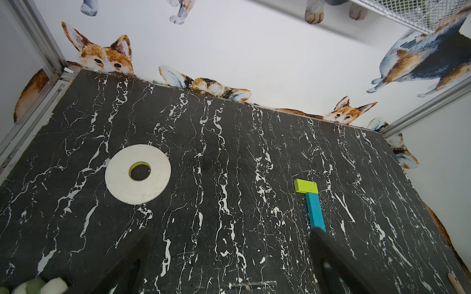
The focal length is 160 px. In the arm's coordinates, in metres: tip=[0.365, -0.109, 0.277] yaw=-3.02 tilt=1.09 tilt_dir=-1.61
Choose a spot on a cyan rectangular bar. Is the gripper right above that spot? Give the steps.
Cyan rectangular bar: at (316, 217)
Where the gripper would land: (187, 255)
Error right in the picture ≈ 0.289 m
Error up in the picture ≈ 0.071 m
Picture right, in the arm's axes = (cos(yaw), sin(yaw)) = (cos(-3.02), sin(-3.02)) = (-0.993, -0.121)
Picture up, in the arm's axes = (-sin(yaw), cos(yaw)) = (0.121, -0.993)
Move = error right × picture right + error up × picture up = 0.289 × (-0.993, -0.121) + 0.071 × (0.121, -0.993) = (-0.278, -0.105) m
Target = tip + move = (0.365, -0.109) + (-0.278, -0.105) = (0.087, -0.214) m
Distance to move = √((-0.278)² + (-0.105)²) = 0.297 m
Lined up (within 0.02 m)? 0.297 ≥ 0.02, so no
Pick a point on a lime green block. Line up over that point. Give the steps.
Lime green block: at (305, 187)
Where the gripper would land: (187, 255)
Error right in the picture ≈ 0.278 m
Error up in the picture ≈ 0.141 m
Picture right, in the arm's axes = (cos(yaw), sin(yaw)) = (cos(-3.02), sin(-3.02)) = (-0.993, -0.121)
Picture up, in the arm's axes = (-sin(yaw), cos(yaw)) = (0.121, -0.993)
Move = error right × picture right + error up × picture up = 0.278 × (-0.993, -0.121) + 0.141 × (0.121, -0.993) = (-0.259, -0.174) m
Target = tip + move = (0.365, -0.109) + (-0.259, -0.174) = (0.106, -0.283) m
Distance to move = √((-0.259)² + (-0.174)²) = 0.312 m
Lined up before the move (within 0.02 m)? 0.312 ≥ 0.02, so no
